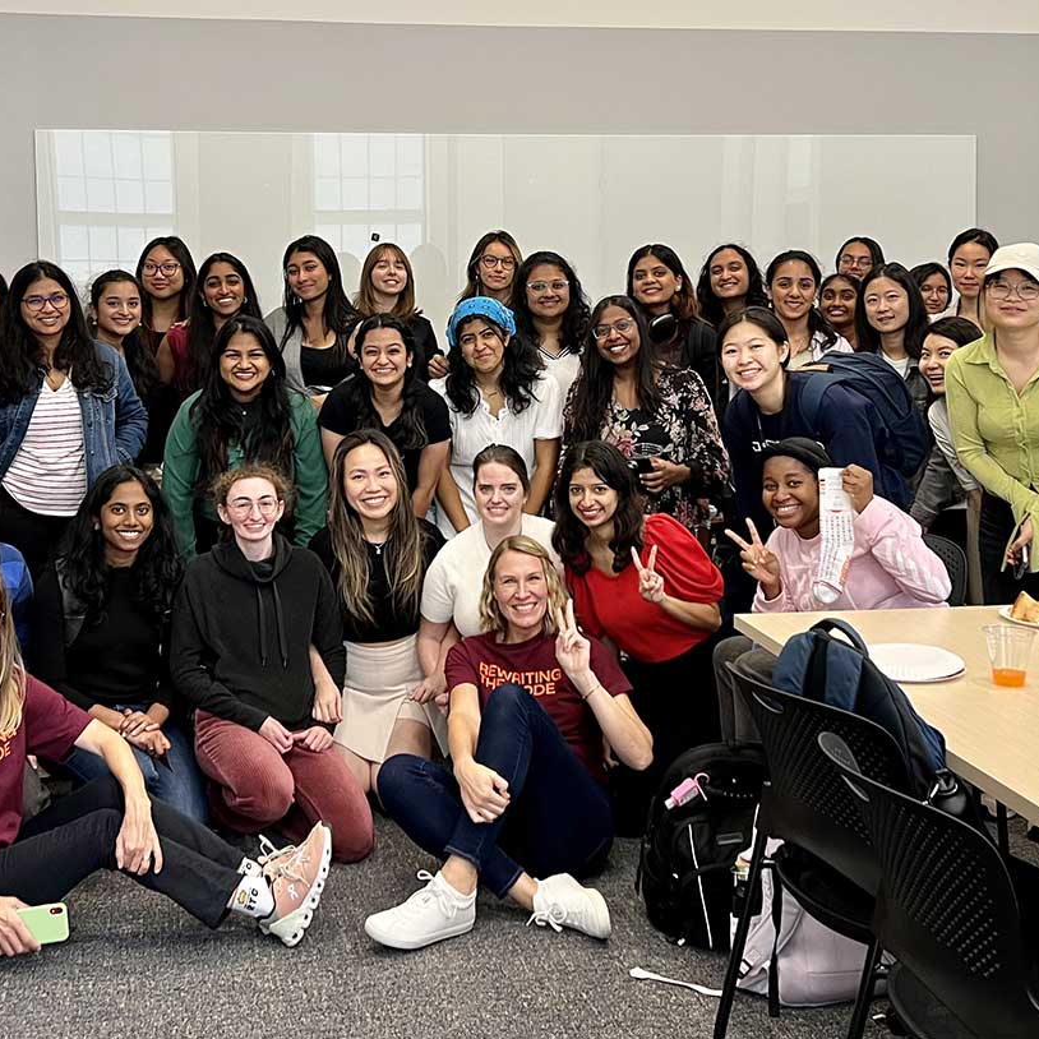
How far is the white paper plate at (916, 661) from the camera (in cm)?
276.8
